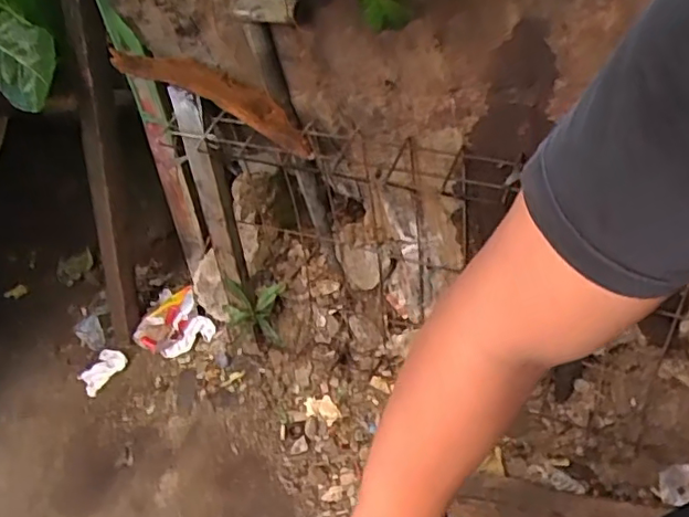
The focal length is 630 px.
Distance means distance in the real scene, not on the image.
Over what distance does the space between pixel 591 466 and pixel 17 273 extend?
5.041 ft

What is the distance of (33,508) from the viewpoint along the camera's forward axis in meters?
1.30

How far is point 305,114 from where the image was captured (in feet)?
3.42

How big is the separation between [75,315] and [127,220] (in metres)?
0.35

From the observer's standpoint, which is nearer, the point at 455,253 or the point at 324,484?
the point at 455,253

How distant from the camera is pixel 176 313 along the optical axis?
5.076 ft

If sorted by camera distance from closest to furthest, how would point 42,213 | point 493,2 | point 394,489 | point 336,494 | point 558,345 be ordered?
point 558,345, point 394,489, point 493,2, point 336,494, point 42,213

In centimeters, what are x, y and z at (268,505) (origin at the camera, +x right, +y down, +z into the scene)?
(-15.4, 50.2, 127.5)

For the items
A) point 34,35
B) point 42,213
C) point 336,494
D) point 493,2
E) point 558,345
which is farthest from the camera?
point 42,213

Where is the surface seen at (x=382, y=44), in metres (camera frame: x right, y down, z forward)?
(0.054, -0.303, 0.895)

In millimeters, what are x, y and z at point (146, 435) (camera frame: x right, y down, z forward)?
(-444, 396, 1392)

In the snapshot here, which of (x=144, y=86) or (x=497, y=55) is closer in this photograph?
(x=497, y=55)

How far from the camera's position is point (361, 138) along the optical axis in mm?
1033

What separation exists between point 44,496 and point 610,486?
114.7 centimetres

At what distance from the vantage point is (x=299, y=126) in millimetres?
1050

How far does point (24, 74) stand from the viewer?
1.17 metres

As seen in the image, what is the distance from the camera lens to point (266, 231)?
1472 millimetres

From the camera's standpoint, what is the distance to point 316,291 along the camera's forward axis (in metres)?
1.38

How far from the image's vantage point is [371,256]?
1.26 meters

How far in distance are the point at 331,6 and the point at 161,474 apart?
1000mm

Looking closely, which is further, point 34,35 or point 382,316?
point 382,316

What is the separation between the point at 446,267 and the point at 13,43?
90.8 cm

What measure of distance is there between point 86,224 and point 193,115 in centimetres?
128.7
